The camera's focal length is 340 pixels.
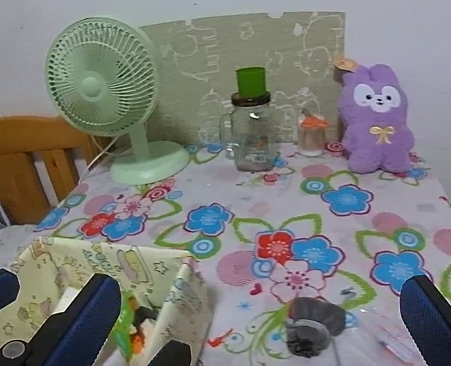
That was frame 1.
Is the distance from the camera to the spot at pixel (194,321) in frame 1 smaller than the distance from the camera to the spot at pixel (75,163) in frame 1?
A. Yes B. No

A

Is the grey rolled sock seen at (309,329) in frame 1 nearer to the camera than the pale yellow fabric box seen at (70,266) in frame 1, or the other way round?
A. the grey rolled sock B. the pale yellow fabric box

A

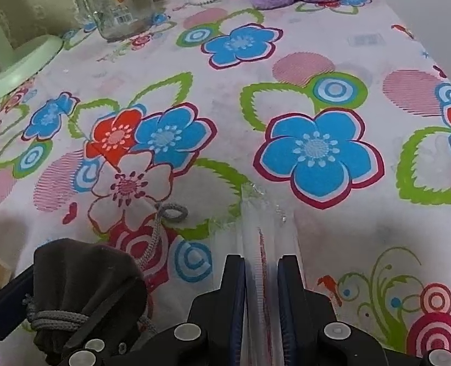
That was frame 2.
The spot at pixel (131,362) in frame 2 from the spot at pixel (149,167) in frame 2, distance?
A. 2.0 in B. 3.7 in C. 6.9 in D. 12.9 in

C

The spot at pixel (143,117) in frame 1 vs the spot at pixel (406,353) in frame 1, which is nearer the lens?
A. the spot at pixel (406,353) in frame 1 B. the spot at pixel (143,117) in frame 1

A

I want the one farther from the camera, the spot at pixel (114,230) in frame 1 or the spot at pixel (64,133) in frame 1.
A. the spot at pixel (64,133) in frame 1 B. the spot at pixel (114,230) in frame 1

A

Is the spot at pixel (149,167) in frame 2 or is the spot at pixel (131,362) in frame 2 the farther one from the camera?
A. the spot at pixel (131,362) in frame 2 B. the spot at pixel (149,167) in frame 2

B

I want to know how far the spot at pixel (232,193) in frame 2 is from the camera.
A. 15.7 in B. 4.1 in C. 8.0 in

C

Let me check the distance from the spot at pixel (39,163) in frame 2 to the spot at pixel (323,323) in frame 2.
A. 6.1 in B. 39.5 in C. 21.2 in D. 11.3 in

D

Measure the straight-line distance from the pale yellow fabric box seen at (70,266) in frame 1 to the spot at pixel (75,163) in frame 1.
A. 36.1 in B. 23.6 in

B

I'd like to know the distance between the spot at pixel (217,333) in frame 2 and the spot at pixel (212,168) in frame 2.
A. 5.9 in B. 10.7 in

A

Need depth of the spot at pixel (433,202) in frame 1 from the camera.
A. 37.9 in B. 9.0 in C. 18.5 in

C

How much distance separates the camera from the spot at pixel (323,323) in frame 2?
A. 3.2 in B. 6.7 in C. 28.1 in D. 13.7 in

A

